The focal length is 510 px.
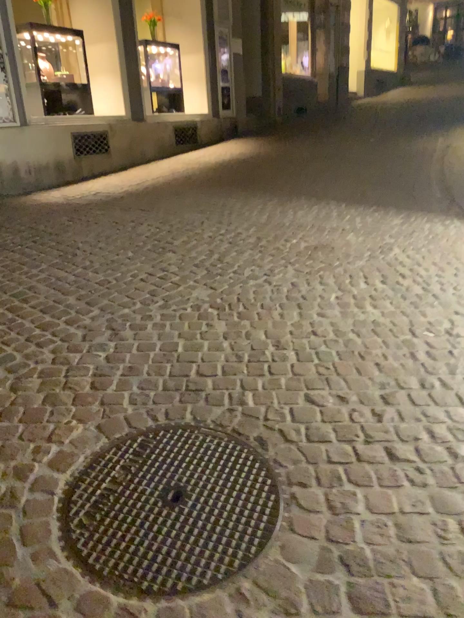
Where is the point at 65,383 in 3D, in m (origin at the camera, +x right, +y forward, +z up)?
(-0.70, 2.18, -0.35)

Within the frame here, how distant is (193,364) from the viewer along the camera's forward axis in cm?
234

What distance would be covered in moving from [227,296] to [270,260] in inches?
26.3

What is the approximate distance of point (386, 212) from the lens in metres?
4.65

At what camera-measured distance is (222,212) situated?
15.2 ft

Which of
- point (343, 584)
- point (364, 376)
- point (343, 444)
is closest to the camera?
point (343, 584)

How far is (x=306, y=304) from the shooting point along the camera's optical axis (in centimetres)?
290

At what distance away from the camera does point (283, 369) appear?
2305 mm

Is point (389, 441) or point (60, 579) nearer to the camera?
point (60, 579)

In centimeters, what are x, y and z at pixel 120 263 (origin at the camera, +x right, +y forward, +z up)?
(-75, 349, 27)

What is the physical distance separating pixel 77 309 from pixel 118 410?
978mm

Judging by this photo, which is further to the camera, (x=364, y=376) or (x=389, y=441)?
(x=364, y=376)

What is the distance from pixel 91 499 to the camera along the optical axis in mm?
1637

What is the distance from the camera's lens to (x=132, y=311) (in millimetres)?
2807

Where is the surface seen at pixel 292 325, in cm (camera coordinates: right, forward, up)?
(32, 266, -12)

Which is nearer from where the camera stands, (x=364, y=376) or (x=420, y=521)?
(x=420, y=521)

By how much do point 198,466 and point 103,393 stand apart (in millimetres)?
565

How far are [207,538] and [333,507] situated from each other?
1.33 feet

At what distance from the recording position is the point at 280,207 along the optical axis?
15.7ft

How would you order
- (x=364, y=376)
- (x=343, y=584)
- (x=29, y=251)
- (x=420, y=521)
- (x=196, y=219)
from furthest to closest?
(x=196, y=219)
(x=29, y=251)
(x=364, y=376)
(x=420, y=521)
(x=343, y=584)

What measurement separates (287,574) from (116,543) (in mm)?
497

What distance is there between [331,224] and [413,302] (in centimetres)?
153

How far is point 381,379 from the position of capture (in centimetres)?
224
